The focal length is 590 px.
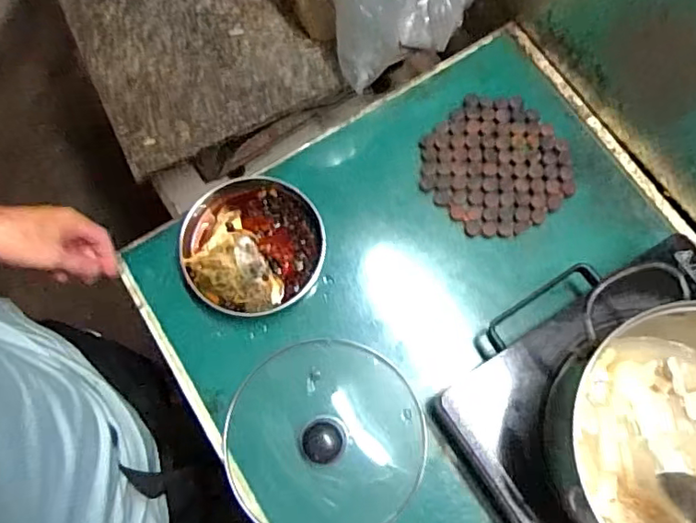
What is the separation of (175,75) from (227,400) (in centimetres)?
44.8

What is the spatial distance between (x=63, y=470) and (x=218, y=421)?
23.6 centimetres

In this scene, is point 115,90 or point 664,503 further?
point 115,90

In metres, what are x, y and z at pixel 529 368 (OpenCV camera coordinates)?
(0.182, 0.107, 0.584)

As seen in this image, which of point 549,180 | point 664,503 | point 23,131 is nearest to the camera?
point 664,503

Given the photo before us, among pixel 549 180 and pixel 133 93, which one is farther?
pixel 133 93

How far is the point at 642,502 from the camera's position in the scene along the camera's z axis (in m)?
0.517

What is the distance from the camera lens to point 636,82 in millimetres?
699

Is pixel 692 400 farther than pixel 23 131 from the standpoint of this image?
No

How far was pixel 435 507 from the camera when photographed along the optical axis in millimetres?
615

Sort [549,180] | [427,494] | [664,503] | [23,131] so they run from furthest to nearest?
[23,131], [549,180], [427,494], [664,503]

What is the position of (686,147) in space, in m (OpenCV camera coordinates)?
(0.389, -0.131, 0.673)

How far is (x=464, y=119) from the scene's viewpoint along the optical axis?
0.726 metres

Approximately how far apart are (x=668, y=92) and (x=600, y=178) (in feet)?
0.391

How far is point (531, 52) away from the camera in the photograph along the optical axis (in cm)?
76.0

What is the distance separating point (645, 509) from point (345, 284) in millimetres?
367

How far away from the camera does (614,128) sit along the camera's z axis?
2.382ft

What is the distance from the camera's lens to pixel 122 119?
0.789 metres

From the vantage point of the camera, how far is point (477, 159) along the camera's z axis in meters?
0.709

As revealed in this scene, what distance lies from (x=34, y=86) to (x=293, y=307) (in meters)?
1.542

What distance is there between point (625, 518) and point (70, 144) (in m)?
1.795

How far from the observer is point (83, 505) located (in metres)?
0.426

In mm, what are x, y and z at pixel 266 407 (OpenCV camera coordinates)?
(-103, 185, 742)
